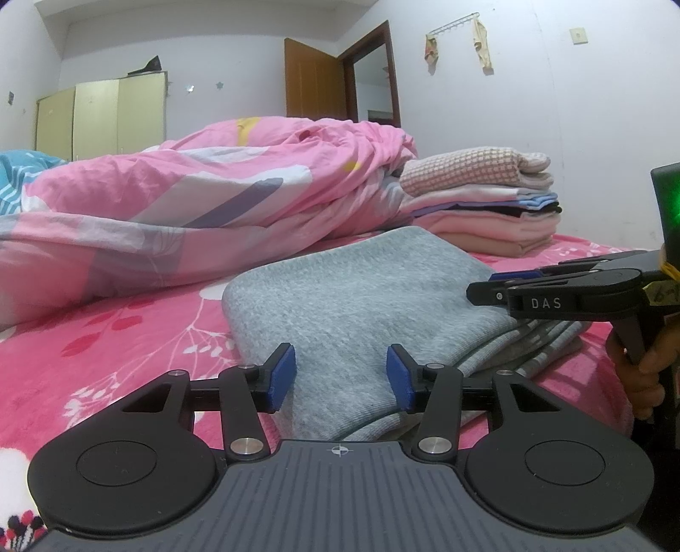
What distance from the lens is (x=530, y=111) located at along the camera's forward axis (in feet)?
4.22

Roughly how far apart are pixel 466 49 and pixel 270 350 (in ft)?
7.17

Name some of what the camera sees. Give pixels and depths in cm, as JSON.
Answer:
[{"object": "grey garment", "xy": [361, 293], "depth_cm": 22.5}, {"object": "pink floral bedspread", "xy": [106, 340], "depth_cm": 29.4}]

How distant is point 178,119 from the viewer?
90.83 inches

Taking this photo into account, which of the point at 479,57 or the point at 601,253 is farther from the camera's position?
the point at 479,57

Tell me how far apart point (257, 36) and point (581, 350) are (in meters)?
3.50

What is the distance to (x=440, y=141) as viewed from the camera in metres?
1.96

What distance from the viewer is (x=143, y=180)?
41.4cm

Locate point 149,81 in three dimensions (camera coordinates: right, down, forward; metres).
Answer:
(-1.472, -1.505, 1.749)

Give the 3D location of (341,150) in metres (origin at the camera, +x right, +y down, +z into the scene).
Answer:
(0.000, -0.325, 0.763)

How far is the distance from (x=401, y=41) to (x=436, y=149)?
103.6 cm

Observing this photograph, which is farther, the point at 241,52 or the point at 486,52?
the point at 241,52

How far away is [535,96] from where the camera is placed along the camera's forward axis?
4.030 ft

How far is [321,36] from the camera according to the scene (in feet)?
8.93

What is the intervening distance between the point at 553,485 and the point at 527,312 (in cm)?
14.5

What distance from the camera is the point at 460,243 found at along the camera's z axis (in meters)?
0.65

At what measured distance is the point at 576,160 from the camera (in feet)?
3.70

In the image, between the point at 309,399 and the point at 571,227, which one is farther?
the point at 571,227
